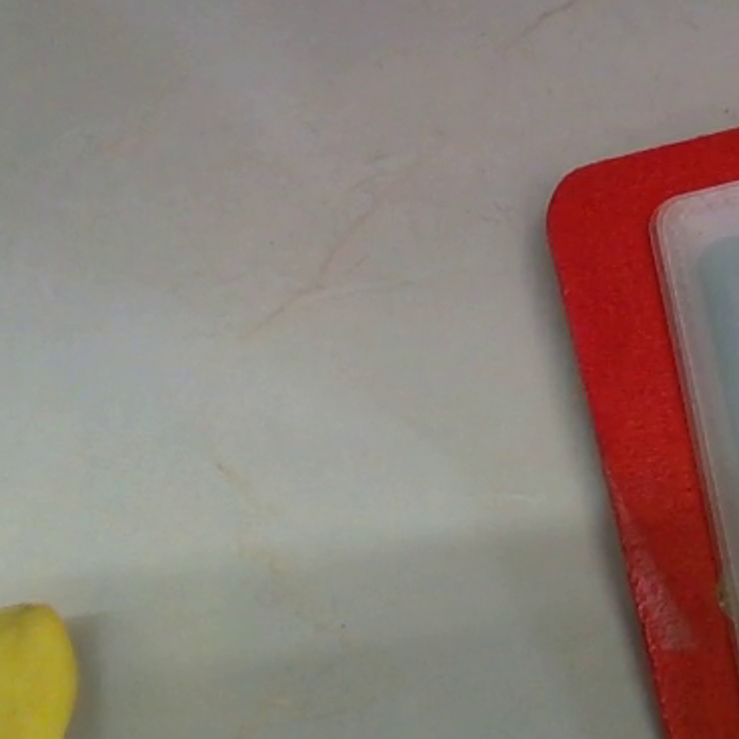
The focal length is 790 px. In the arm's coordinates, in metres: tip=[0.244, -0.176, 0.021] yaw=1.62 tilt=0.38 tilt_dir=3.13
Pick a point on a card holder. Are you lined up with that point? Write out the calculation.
Card holder: pixel (641, 472)
Spot straight below the gripper: (462, 622)
Offset right in the picture ≈ 0.022 m
Offset up in the picture ≈ 0.019 m
Picture right, in the arm's axes = (cos(yaw), sin(yaw)) = (cos(1.62), sin(1.62)) = (-0.049, 0.999)
Picture up, in the arm's axes = (-sin(yaw), cos(yaw)) = (-0.999, -0.049)
Move = offset right × picture right + offset up × picture up = 0.022 × (-0.049, 0.999) + 0.019 × (-0.999, -0.049) = (-0.020, 0.021) m
Goal = tip + move = (0.244, -0.176) + (-0.020, 0.021) = (0.224, -0.155) m
Length of the move = √((-0.020)² + 0.021²) = 0.029 m
Lined up (within 0.02 m)? 0.029 ≥ 0.02, so no
